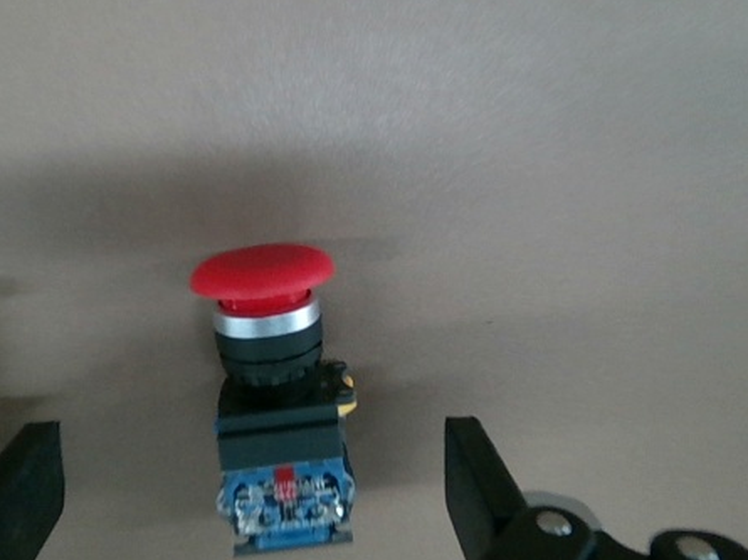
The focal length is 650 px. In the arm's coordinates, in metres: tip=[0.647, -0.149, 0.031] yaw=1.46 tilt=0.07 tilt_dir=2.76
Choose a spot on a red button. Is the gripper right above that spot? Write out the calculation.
Red button: pixel (264, 369)
Spot straight below the gripper: (255, 418)
Error right in the picture ≈ 0.003 m
Error up in the picture ≈ 0.012 m
Picture right, in the arm's axes = (cos(yaw), sin(yaw)) = (cos(1.46), sin(1.46)) = (0.111, 0.994)
Picture up, in the arm's axes = (-sin(yaw), cos(yaw)) = (-0.994, 0.111)
Move = error right · picture right + error up · picture up = 0.003 · (0.111, 0.994) + 0.012 · (-0.994, 0.111) = (-0.012, 0.004) m
Target = tip + move = (0.647, -0.149) + (-0.012, 0.004) = (0.635, -0.145) m
Distance to move = √((-0.012)² + 0.004²) = 0.013 m
Lined up (within 0.02 m)? 0.013 < 0.02, so yes
